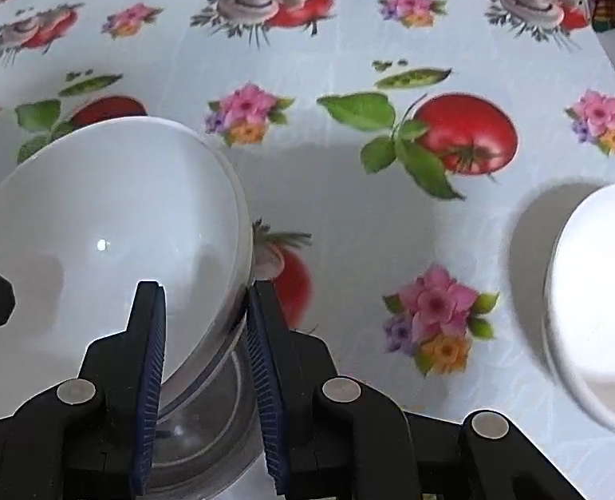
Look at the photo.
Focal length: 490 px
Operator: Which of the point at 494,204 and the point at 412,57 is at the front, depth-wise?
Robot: the point at 494,204
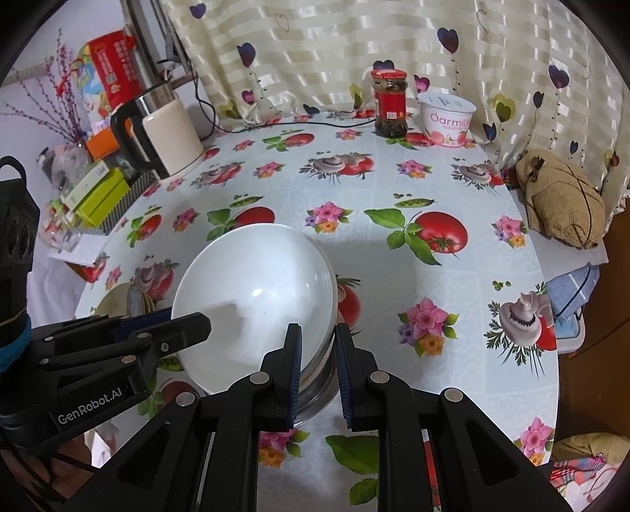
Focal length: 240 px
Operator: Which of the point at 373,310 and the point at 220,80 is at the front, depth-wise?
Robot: the point at 373,310
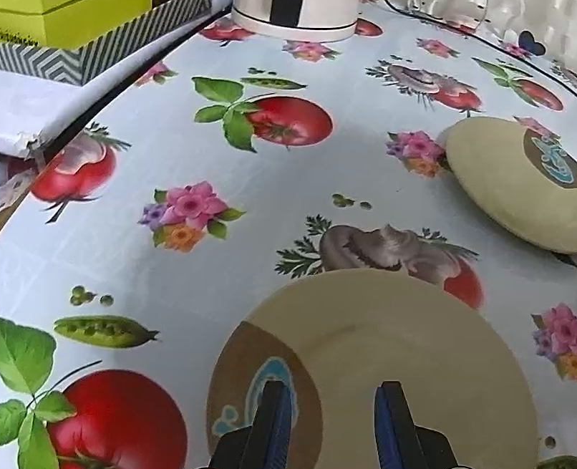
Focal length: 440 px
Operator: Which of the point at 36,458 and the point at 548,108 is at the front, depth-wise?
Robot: the point at 36,458
